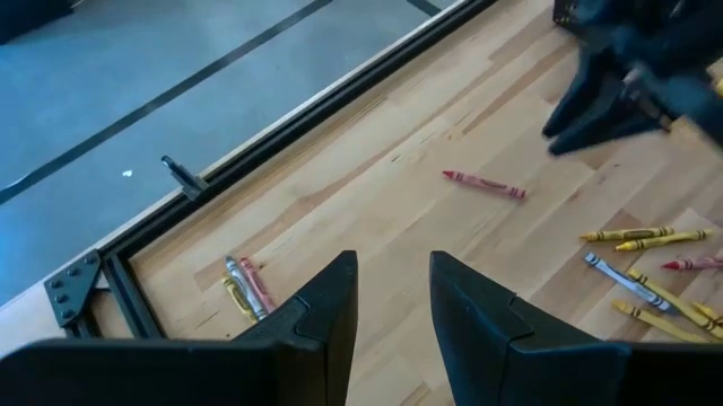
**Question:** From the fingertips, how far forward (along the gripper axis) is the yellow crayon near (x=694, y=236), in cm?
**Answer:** 23.3 cm

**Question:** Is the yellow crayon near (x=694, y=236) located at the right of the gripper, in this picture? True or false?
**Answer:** True

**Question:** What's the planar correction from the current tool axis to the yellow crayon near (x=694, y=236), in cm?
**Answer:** Right: 31.8 cm; down: 9.6 cm

